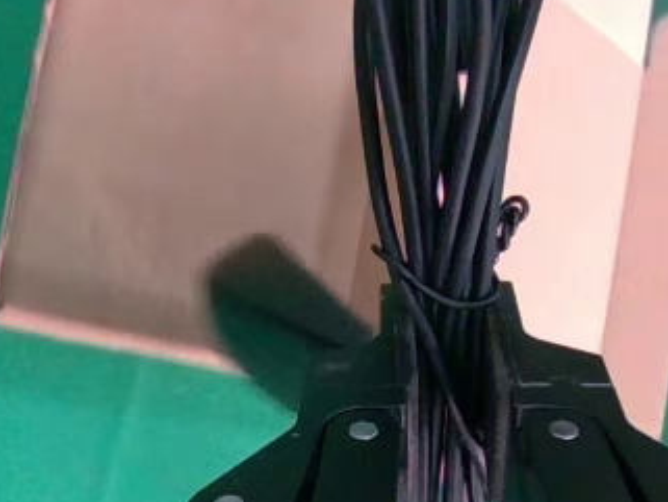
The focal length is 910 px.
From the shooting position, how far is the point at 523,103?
0.470m

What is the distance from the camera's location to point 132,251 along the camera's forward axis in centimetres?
41.0

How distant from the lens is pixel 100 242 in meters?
0.405

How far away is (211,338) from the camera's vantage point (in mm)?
421

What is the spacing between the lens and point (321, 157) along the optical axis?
45.2cm

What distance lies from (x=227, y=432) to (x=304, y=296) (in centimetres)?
7.3

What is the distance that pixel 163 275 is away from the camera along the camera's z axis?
415 millimetres

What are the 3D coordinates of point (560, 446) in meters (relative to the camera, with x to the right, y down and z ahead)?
(0.028, 0.024, 0.108)

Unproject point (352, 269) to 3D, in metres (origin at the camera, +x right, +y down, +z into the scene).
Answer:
(0.010, 0.010, 0.451)

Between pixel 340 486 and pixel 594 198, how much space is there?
16.98 inches

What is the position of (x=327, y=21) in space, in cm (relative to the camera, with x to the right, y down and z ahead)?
(-0.2, -11.3, 45.8)

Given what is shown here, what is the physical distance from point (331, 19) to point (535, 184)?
13.4 cm

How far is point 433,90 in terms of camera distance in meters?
0.138

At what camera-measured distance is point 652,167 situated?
53.1cm

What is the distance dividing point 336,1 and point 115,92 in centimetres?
12.1

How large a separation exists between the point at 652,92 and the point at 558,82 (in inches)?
3.36

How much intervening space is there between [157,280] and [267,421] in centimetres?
8.3

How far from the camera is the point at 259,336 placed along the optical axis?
428 mm
